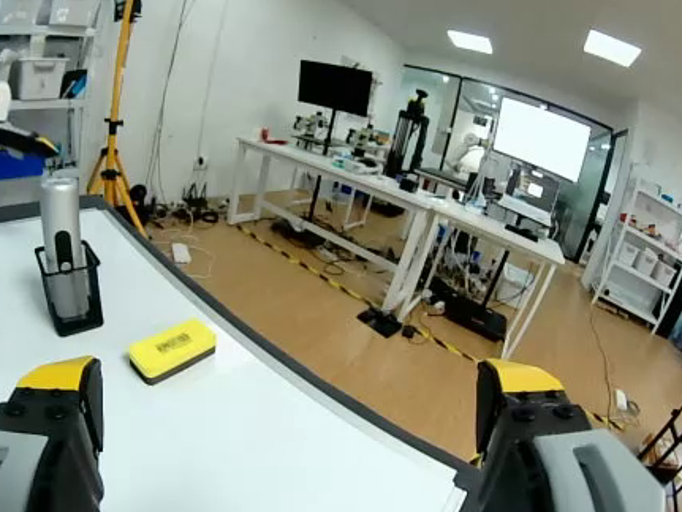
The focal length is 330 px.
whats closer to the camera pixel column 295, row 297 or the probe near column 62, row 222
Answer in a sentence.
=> In the depth comparison of pixel column 295, row 297 and the probe near column 62, row 222, the closer one is the probe near column 62, row 222.
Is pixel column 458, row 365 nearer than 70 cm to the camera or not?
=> No
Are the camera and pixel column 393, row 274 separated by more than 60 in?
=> Yes
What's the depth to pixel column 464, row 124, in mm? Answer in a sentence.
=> Pixel column 464, row 124 has a depth from the camera of 5233 mm.
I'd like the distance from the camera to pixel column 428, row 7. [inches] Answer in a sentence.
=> Seen from the camera, pixel column 428, row 7 lies at a depth of 121.8 in.
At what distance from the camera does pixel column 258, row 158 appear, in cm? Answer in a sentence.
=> In this image, the depth of pixel column 258, row 158 is roughly 332.9 cm.
